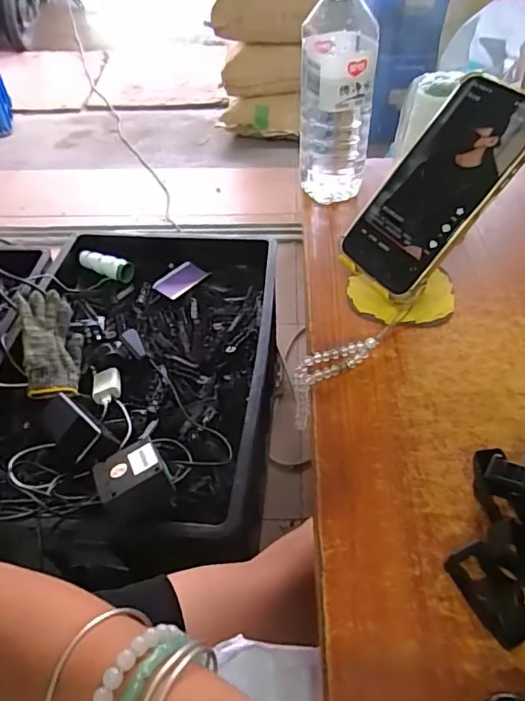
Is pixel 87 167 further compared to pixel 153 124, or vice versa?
pixel 153 124

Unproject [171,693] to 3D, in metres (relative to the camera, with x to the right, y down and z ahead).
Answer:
(-0.036, 0.136, 0.210)

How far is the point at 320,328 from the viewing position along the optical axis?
42.7 centimetres

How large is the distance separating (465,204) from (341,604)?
0.916ft

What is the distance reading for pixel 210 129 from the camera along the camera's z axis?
2.035 metres

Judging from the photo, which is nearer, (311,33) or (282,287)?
(311,33)

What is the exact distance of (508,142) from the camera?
35.8 cm

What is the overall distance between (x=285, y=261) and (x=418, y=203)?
3.660ft

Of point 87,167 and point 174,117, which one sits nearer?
point 87,167

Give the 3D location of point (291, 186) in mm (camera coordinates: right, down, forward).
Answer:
(93, -517, 1609)

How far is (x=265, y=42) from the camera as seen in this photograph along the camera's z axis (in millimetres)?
1768

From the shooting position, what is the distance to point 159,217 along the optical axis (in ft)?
5.330

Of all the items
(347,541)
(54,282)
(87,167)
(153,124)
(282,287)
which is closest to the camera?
(347,541)

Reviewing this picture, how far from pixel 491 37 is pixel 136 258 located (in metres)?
0.782

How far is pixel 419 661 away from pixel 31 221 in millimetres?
1647

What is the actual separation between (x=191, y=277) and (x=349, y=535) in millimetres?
751

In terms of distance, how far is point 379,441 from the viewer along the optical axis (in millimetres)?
352

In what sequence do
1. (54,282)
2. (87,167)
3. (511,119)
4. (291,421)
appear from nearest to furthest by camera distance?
(511,119)
(54,282)
(291,421)
(87,167)

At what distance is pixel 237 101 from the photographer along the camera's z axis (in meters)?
1.927

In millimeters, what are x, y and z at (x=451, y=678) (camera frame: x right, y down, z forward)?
(95, 164, 259)

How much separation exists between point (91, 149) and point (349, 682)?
2.069 metres

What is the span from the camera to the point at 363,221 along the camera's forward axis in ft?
1.373

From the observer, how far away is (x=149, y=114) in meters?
2.181
